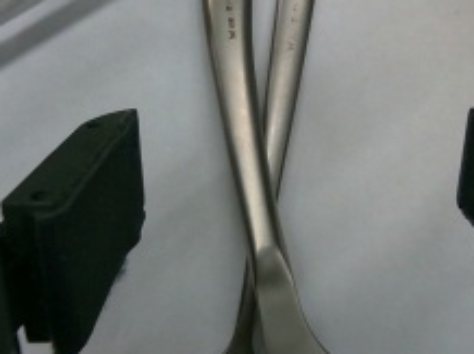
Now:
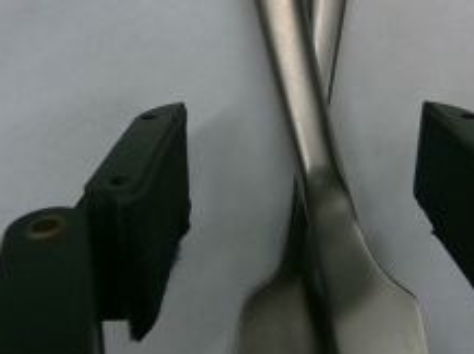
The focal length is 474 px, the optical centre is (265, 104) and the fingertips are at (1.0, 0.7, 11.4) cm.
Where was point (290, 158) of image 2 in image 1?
[243, 242]
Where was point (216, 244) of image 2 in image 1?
[173, 321]
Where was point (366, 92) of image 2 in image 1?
[309, 191]
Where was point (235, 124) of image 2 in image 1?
[198, 213]
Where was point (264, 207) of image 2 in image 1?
[219, 288]
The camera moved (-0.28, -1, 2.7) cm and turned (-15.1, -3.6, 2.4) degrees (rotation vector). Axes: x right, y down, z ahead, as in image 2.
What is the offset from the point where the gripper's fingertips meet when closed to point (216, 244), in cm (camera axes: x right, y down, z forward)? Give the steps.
Same point in image 1: (173, 321)
Lens distortion: small
Without the rotation = (173, 321) rotated by (15.1, 3.6, -2.4) degrees = (216, 185)
Shift in y = 185 − 244 = -59 px
Pixels from centre = 185 − 104 = 81 px
Depth = (focal length × move down − pixels from centre × move ahead) ÷ shift = (474 × (-1) − 81 × 2.7) ÷ (-59) = (-474 − 218.7) ÷ (-59) = -692.7 ÷ (-59) = 11.7 cm
Right of the camera = (x − centre x) × depth ÷ focal length = (216 − 265) × 11.7 ÷ 474 = -1.2 cm
Down from the camera = (y − centre y) × depth ÷ focal length = (244 − 104) × 11.7 ÷ 474 = 3.5 cm
Offset = (right, down, depth) − fingertips = (-1.2, 3.5, 11.7) − (1.0, 0.7, 11.4) = (-2.2, 2.8, 0.3) cm
If I closed now, would that point be between the fingertips? no
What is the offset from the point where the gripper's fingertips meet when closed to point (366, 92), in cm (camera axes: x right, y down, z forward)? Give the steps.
Same point in image 1: (309, 191)
Lens distortion: small
Without the rotation = (309, 191) rotated by (15.1, 3.6, -2.4) degrees = (340, 63)
Shift in y = 63 − 92 = -29 px
Pixels from centre = 63 − 104 = -41 px
Depth = (focal length × move down − pixels from centre × move ahead) ÷ shift = (474 × (-1) − (-41) × 2.7) ÷ (-29) = (-474 − (-110.7)) ÷ (-29) = -363.3 ÷ (-29) = 12.5 cm
Right of the camera = (x − centre x) × depth ÷ focal length = (366 − 265) × 12.5 ÷ 474 = 2.7 cm
Down from the camera = (y − centre y) × depth ÷ focal length = (92 − 104) × 12.5 ÷ 474 = -0.3 cm
Offset = (right, down, depth) − fingertips = (2.7, -0.3, 12.5) − (1.0, 0.7, 11.4) = (1.7, -1.0, 1.1) cm
If I closed now, would that point be between the fingertips? maybe
